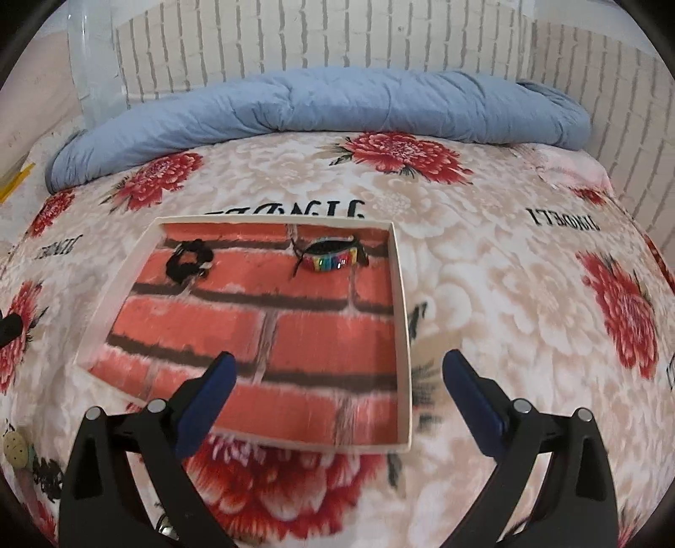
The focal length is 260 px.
### Farther one, the rolled blue duvet at pixel 317,105 or the shallow white-rimmed tray at pixel 403,321?
the rolled blue duvet

### From this vantage point, how far off is the surface at 385,268? Give it in meters.
0.288 m

### distance from camera to the surface at 252,85? Give it in meters.
0.529 m

